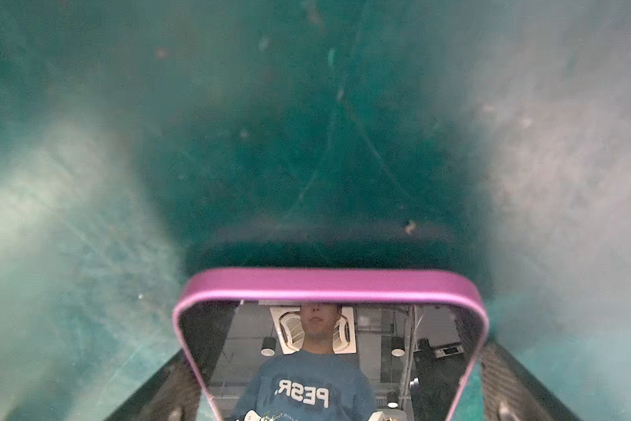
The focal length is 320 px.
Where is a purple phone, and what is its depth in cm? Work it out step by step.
Position in the image: (333, 359)
Endpoints: (193, 371), (470, 371)
Span in the image = 470 - 193 = 277 px
Actual span: about 7.2 cm
Distance from the camera = focal length * actual span / span in the image = 320 * 7.2 / 277 = 8.3 cm
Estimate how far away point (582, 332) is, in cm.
8.9
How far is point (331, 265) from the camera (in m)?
0.075
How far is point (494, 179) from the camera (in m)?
0.063
